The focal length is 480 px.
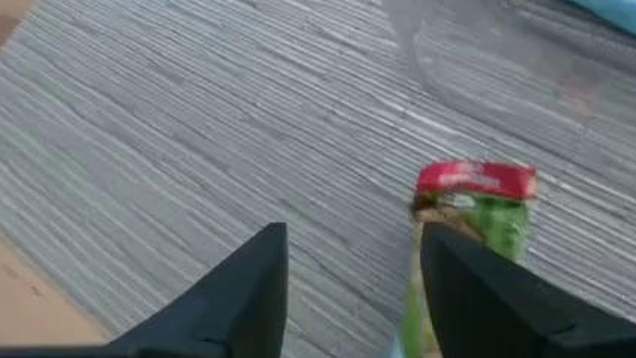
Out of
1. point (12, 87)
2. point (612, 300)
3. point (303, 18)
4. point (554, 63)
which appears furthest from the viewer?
point (12, 87)

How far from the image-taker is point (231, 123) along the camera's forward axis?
0.191m

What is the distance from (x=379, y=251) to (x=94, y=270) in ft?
0.365

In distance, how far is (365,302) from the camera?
0.524 ft

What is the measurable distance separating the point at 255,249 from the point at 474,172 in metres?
0.079

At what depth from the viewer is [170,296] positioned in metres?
0.177

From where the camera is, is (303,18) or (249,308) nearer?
(249,308)

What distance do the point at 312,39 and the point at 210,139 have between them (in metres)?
0.057

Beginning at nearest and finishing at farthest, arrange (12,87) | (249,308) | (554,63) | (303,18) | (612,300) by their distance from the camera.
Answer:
(249,308) < (612,300) < (554,63) < (303,18) < (12,87)

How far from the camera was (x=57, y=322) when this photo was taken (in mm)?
186

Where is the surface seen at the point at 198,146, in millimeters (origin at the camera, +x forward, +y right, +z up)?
(192, -48, 13)

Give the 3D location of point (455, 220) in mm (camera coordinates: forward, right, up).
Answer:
(140, 39, -12)

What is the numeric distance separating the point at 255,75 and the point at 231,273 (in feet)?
0.421

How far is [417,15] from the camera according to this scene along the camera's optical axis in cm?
18.3

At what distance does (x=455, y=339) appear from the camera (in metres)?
0.086

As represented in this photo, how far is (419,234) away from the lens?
5.77 inches

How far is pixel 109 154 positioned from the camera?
201 mm

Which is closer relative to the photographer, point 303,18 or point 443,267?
point 443,267

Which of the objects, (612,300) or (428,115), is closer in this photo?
(612,300)

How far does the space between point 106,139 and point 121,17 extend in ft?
0.202

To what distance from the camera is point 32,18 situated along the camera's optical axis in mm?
237

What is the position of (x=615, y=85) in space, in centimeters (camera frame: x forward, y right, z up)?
(15.8, 9.8, 3.1)
